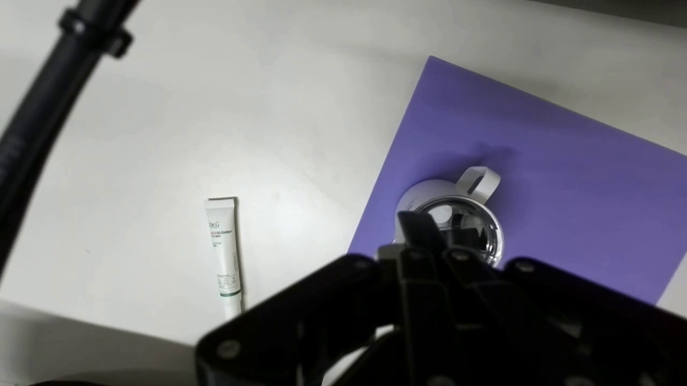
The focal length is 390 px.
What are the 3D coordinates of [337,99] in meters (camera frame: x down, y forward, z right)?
(-0.100, 0.412, -0.008)

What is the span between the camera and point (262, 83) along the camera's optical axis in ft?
1.361

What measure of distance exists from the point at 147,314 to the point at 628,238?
55.0 cm

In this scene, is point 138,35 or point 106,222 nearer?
point 138,35

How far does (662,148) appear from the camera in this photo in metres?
0.395

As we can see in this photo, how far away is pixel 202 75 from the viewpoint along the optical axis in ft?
1.372

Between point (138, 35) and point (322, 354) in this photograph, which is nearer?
point (322, 354)

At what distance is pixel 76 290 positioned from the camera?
1.571ft

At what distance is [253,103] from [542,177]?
313 mm

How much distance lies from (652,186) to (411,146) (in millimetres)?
248

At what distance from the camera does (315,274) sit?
115 mm

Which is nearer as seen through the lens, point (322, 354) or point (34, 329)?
point (322, 354)

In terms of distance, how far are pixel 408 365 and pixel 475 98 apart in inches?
14.61

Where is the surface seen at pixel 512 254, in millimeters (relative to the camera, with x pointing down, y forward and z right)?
(64, 427, 182)

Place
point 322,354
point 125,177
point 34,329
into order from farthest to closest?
point 34,329, point 125,177, point 322,354

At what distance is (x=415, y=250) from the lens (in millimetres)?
131

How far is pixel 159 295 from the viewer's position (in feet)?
1.545

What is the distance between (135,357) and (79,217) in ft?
0.607

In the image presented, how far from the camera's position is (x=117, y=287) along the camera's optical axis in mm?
474

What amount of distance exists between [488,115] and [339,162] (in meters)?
0.161

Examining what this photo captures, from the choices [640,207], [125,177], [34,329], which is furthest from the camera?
[34,329]

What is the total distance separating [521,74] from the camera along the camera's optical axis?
0.393m

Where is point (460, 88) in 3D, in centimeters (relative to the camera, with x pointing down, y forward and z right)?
(-10.8, 39.9, 11.7)
